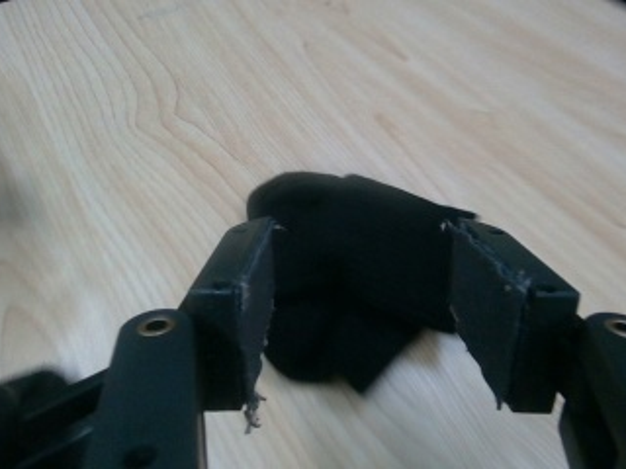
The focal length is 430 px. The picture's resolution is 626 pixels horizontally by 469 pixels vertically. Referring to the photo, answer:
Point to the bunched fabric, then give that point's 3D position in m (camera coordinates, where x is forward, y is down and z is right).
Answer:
[351,255], at (0.187, 0.009, 0.017)

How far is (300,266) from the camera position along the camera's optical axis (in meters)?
0.186

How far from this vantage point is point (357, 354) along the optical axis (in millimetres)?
171

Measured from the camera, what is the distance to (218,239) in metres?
0.218

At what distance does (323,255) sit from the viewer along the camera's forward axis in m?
0.187

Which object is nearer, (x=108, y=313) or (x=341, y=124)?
(x=108, y=313)

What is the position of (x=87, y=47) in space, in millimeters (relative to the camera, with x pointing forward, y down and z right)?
(305, -134, -162)

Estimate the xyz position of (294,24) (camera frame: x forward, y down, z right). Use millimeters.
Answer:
(317, -157, -14)

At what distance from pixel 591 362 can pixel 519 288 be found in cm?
1.6

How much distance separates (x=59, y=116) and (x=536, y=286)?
0.953ft

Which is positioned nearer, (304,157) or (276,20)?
(304,157)

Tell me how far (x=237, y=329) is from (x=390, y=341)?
0.113 m

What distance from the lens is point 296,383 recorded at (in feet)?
0.588

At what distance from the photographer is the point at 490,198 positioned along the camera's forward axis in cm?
23.0

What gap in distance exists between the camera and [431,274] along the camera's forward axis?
183mm

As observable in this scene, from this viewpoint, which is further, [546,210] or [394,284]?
[546,210]

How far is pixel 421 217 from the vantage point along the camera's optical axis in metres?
0.196

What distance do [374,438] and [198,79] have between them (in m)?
0.242
